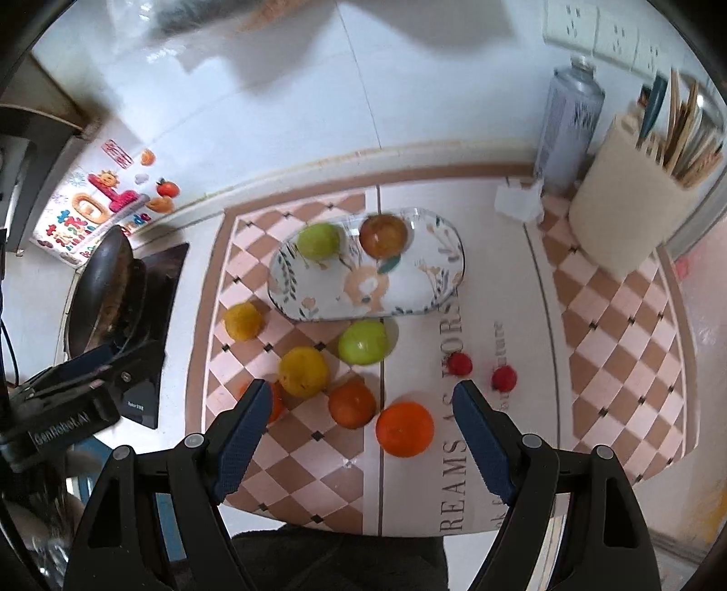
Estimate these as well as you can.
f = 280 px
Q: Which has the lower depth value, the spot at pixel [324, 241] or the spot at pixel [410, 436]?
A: the spot at pixel [410, 436]
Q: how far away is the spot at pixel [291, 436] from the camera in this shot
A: 34.0cm
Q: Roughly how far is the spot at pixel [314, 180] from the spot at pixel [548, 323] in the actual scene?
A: 45.1cm
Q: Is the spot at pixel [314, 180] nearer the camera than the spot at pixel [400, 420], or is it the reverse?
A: the spot at pixel [400, 420]
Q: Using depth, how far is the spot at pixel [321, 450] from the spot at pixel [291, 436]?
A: 4.6cm
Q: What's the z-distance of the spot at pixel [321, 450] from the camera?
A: 32.5cm
